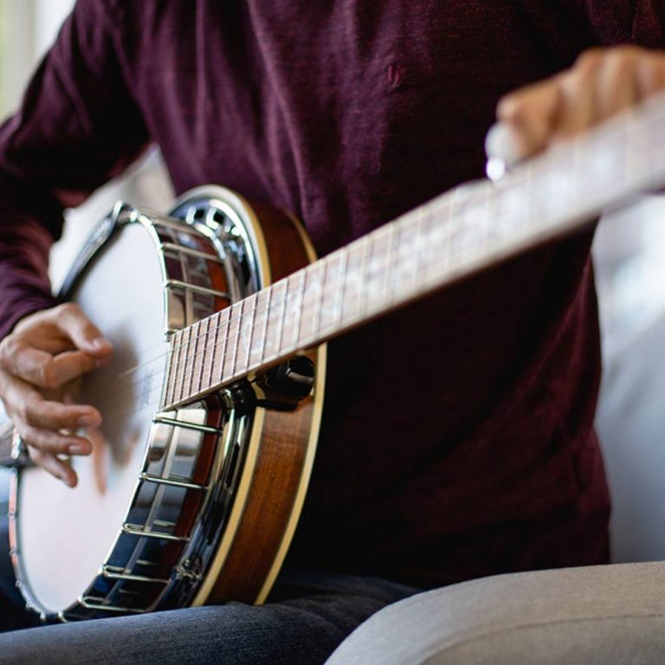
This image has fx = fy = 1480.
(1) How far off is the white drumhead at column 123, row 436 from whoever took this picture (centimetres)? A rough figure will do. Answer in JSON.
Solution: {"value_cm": 99}
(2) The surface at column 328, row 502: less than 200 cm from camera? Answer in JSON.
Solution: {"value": true}
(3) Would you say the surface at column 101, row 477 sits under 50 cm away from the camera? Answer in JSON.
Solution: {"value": false}
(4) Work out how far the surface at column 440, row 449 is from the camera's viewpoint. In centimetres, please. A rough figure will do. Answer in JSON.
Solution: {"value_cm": 102}
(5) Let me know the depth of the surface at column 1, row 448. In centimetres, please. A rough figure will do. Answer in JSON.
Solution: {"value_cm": 113}
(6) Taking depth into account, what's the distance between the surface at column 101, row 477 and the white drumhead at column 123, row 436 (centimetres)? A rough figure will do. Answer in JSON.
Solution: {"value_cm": 4}
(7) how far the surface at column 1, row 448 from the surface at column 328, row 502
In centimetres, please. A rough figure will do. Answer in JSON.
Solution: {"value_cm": 27}
